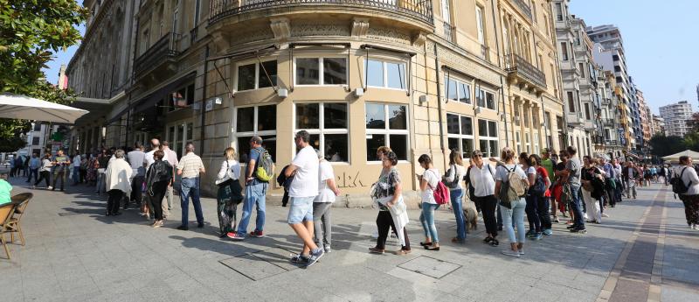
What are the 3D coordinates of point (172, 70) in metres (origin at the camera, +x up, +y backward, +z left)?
(3.87, -13.37, 8.52)

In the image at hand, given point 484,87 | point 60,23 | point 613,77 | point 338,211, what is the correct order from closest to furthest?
point 60,23, point 338,211, point 484,87, point 613,77

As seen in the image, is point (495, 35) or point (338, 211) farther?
point (495, 35)

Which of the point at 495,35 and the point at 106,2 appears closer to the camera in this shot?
the point at 495,35

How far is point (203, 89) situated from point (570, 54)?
112ft

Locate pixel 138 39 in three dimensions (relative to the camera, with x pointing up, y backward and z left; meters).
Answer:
(7.42, -18.56, 14.11)

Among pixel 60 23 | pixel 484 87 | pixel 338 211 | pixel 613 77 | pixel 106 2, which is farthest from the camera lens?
pixel 613 77

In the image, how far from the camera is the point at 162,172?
5.90 metres

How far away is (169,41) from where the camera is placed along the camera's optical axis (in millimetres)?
13102

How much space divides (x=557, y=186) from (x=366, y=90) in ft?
19.9

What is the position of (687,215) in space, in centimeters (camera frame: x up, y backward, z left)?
(-150, -644, -783)

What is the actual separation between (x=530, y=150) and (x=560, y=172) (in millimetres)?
14346

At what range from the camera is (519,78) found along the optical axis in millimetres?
16828

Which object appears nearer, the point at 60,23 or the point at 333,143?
the point at 60,23

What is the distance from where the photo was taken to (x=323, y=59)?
31.0ft

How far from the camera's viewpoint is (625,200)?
12.5 metres

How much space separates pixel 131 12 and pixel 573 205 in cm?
2733

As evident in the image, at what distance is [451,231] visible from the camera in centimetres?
609

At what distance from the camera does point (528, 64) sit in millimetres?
18266

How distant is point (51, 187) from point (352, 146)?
13.5 meters

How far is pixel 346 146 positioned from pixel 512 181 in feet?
17.7

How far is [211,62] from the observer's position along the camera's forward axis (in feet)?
36.1

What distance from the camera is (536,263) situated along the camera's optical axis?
4.18 meters
